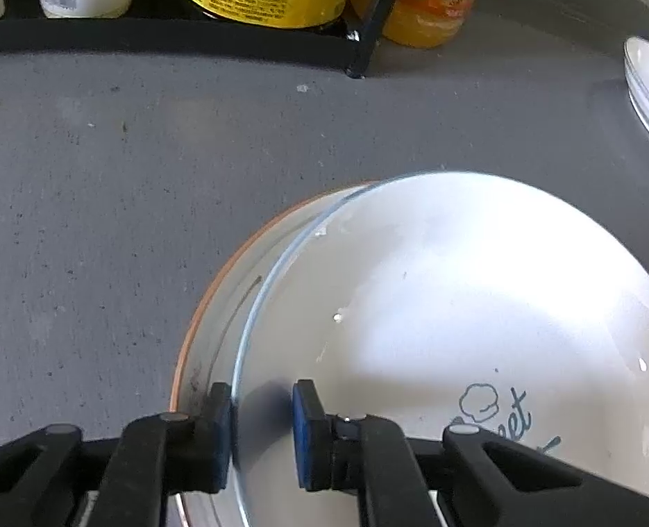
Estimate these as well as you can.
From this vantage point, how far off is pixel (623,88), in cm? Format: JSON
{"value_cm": 42.6}

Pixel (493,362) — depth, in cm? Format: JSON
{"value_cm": 19.7}

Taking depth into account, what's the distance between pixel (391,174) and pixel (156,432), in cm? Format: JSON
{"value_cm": 20.6}

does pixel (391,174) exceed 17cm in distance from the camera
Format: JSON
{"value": true}

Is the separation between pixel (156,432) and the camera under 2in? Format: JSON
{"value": false}

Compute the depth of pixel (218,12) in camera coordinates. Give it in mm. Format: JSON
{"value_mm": 247}

